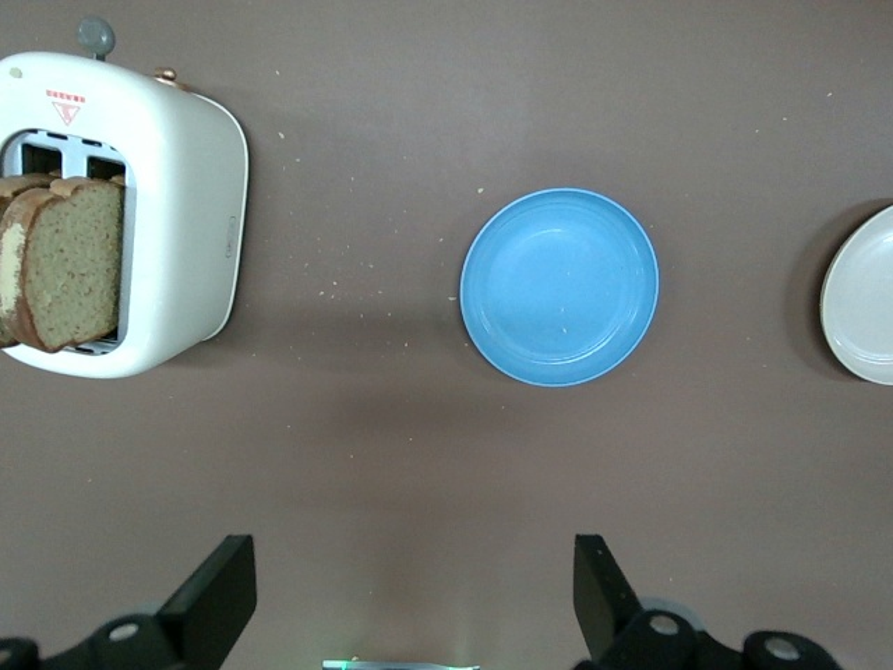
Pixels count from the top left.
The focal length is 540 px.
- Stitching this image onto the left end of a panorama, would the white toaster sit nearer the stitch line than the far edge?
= no
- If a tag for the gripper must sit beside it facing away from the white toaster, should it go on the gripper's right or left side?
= right
